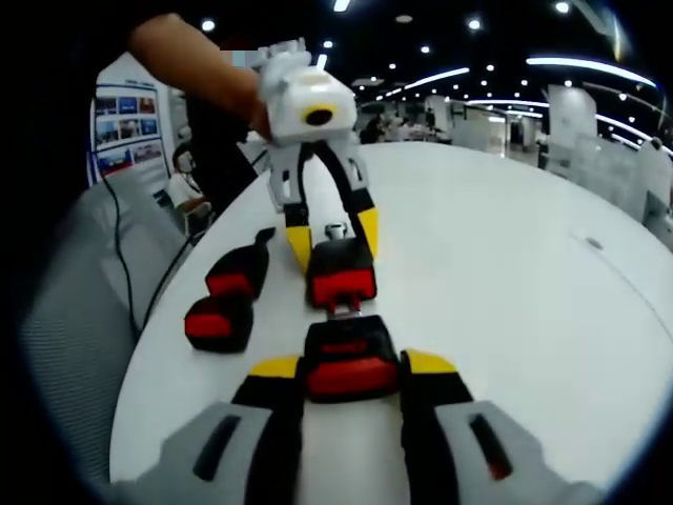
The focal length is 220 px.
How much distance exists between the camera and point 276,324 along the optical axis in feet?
0.527

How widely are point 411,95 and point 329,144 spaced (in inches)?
245.67

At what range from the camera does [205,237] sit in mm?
340

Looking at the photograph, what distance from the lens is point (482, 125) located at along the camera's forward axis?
4.366 ft

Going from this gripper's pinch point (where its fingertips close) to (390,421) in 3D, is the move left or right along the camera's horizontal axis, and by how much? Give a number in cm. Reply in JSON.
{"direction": "right", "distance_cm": 2.0}

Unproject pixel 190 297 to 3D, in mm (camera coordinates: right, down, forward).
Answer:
(-167, 43, 199)

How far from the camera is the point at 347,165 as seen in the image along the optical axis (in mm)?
197

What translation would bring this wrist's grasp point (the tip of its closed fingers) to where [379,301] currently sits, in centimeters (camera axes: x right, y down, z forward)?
(2.3, -2.8, 4.4)

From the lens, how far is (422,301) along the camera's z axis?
0.163 m

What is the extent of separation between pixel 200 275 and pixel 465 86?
6457 mm

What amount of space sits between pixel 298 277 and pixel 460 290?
147mm

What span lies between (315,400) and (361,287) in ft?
0.281

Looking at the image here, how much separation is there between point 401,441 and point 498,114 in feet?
21.011

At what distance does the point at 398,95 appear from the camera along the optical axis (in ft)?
14.986

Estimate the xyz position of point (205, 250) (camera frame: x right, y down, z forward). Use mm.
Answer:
(-210, -11, 291)

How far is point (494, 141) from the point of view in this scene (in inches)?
151.87

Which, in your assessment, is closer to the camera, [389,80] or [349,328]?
[349,328]

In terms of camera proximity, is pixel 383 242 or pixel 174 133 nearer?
pixel 383 242

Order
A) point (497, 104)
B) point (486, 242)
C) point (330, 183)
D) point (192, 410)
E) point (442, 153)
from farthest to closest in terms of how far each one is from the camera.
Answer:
point (497, 104) > point (442, 153) > point (330, 183) > point (486, 242) > point (192, 410)

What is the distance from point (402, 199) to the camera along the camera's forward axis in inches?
14.20

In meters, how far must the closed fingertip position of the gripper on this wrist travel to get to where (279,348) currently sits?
0.051

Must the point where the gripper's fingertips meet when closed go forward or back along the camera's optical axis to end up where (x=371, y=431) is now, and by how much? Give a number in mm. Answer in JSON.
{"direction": "back", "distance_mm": 38}

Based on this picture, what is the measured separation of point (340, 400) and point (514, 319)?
13.8 centimetres

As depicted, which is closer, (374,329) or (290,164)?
(374,329)

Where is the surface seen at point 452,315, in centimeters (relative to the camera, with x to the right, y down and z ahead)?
(8.0, 4.2, 14.6)

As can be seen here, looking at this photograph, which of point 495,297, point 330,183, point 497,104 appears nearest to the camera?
point 495,297

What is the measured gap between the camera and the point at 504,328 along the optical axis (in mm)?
124
